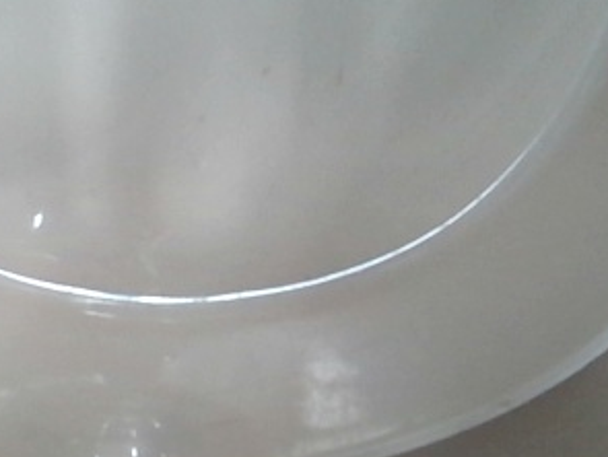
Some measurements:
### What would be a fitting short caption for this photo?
Close-up of a glossy, pale curved rim

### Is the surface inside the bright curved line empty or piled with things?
Empty

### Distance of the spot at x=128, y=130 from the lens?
About 6.9 in

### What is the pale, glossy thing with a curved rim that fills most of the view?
It looks like a smooth, shiny plate or shallow dish, seen close up.

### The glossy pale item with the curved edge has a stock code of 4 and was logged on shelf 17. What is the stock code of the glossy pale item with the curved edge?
4

